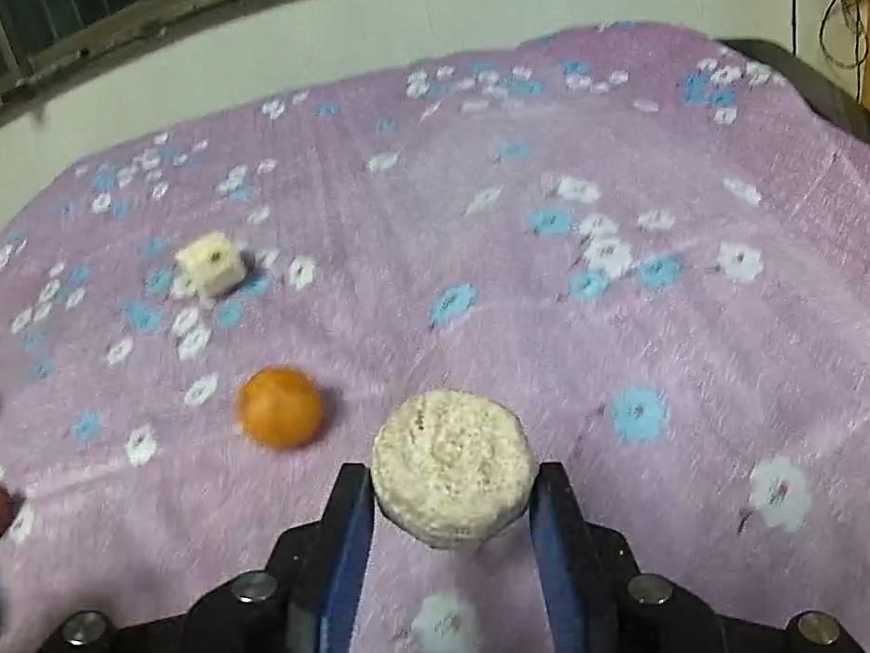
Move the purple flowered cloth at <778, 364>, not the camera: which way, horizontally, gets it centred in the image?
left
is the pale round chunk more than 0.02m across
yes
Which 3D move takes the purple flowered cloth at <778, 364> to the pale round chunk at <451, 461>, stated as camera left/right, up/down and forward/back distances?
0.116m to the left, 0.014m down and 0.073m back
